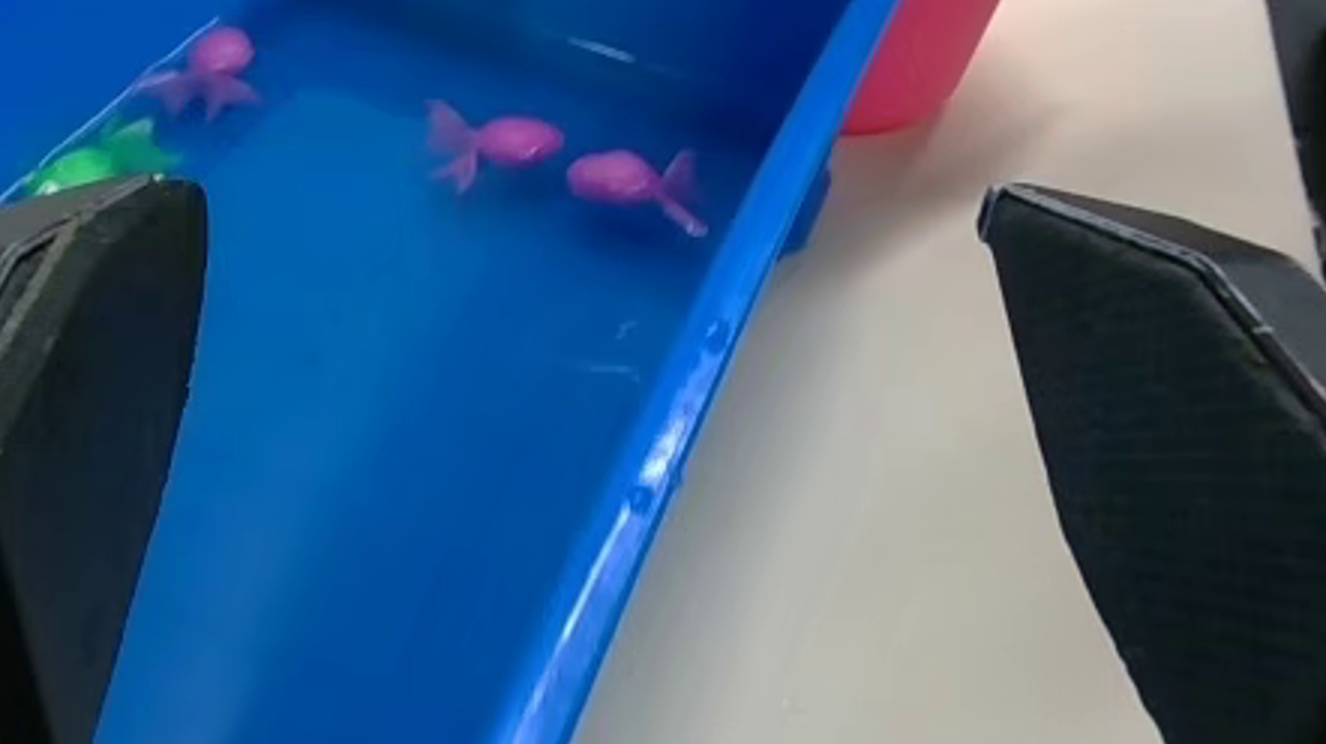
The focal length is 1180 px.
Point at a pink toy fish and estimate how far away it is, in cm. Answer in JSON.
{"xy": [505, 139], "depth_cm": 32.5}
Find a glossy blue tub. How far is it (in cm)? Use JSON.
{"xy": [454, 391], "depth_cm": 26.8}
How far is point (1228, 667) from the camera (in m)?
0.069
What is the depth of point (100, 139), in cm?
31.1
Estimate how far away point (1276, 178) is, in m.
0.375
